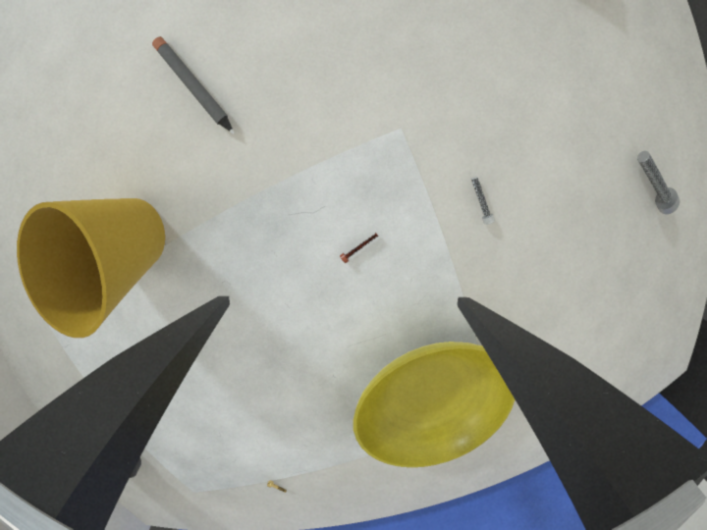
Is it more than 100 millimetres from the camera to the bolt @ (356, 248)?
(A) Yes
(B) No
(A)

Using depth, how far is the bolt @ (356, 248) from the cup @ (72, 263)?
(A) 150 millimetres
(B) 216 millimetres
(B)

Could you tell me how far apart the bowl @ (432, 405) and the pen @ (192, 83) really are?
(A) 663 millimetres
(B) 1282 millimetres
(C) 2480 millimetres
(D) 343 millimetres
(D)

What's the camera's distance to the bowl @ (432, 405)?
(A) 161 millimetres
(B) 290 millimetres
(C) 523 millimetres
(B)

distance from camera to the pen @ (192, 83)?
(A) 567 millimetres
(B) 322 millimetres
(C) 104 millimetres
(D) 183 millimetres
(D)

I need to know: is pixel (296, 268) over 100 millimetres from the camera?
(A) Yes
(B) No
(A)

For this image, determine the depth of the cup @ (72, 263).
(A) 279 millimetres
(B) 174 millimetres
(B)

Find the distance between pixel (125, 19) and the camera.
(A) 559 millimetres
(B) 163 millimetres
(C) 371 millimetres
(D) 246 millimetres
(B)

